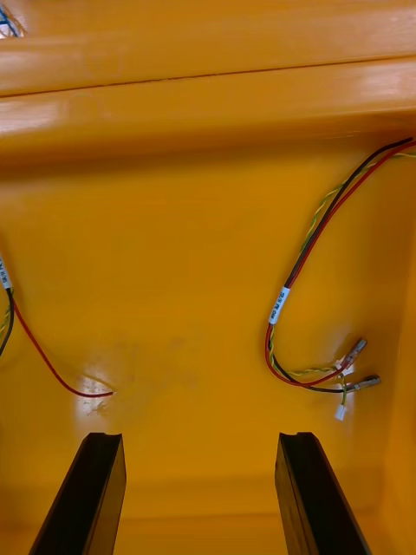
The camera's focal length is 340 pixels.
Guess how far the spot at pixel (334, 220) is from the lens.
Approximately 18.6cm.
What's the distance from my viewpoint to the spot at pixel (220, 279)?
Close to 19.8cm.
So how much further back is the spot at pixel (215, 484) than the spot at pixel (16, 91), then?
14.3cm farther.
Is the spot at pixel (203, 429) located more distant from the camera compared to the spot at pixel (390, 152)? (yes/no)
Yes
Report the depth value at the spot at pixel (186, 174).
17.8cm.
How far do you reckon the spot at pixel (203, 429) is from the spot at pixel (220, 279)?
Roughly 11.0cm in a straight line.
